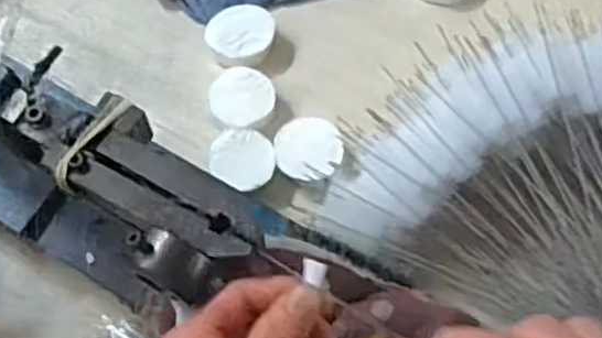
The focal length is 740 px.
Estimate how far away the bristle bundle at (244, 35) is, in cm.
56.6
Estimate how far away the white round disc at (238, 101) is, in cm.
54.7
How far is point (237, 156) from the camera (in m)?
0.511
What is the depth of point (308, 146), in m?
0.513
